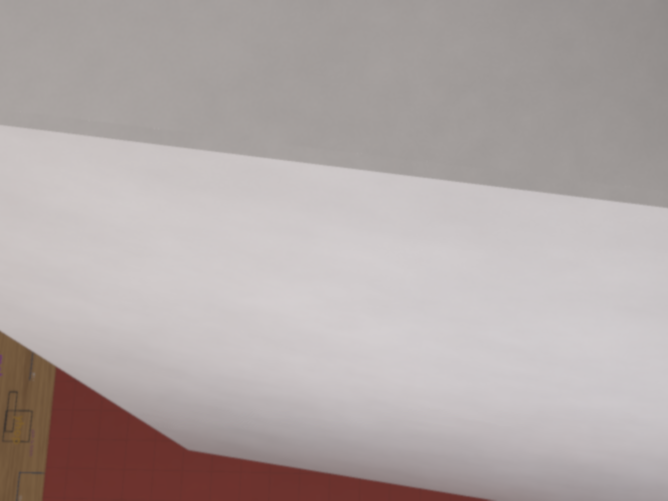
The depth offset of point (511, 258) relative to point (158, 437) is -62.7 cm.
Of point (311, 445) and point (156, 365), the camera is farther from point (311, 445).
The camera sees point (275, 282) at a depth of 41.5 cm.
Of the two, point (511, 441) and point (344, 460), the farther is point (344, 460).
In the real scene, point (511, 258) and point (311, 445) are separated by 48.5 cm, point to point.
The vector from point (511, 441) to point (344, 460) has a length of 22.6 cm.
